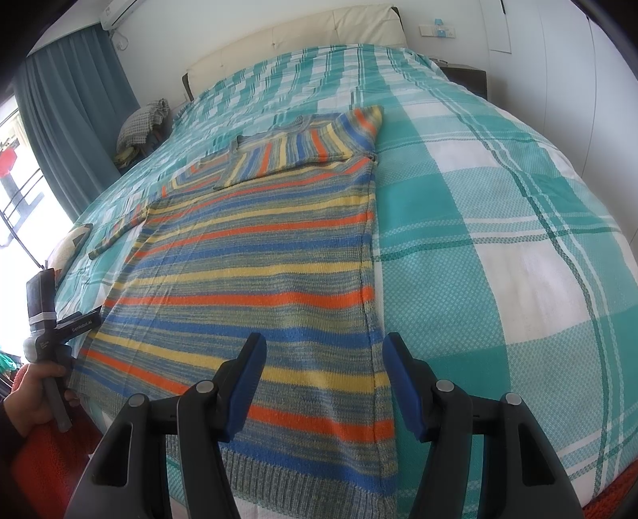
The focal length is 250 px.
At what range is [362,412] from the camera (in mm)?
108

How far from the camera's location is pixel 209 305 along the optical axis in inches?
7.22

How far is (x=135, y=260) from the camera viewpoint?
28.0 cm

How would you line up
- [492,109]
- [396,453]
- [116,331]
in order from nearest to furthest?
[396,453] < [116,331] < [492,109]

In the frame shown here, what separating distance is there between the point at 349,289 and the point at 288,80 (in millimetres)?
1373

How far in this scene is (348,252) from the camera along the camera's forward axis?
0.181m

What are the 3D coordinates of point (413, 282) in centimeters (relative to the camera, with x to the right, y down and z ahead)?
(6.2, 1.4, 15.3)

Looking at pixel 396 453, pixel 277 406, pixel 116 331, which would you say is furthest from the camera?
pixel 116 331

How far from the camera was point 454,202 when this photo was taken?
18.6cm

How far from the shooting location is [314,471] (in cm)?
9.3

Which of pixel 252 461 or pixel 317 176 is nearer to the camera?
pixel 252 461

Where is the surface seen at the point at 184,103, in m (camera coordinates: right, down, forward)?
(-1.267, -1.499, 1.741)

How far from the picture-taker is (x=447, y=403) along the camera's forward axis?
0.060 meters

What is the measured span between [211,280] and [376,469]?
189mm

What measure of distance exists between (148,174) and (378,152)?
0.842 metres

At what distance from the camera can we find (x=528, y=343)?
0.325 ft

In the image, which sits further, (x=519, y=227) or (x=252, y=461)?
(x=519, y=227)

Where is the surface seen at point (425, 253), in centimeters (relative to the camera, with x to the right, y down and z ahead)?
(7.5, -0.5, 16.3)

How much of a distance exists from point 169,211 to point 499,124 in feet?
1.776

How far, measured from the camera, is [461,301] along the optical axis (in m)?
0.132

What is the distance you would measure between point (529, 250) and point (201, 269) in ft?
0.924

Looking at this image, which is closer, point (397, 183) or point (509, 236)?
point (509, 236)

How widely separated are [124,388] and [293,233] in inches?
8.60
